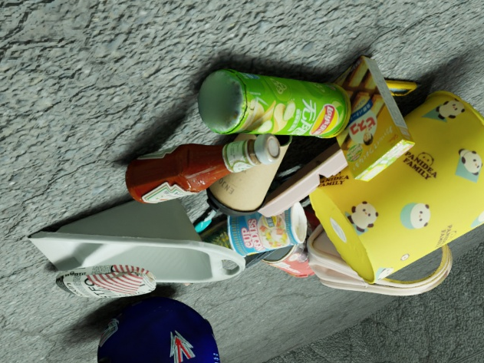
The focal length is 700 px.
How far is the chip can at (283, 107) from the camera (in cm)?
84.3
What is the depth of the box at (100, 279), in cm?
104.9
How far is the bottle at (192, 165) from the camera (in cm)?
82.7
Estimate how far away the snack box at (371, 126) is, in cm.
91.3
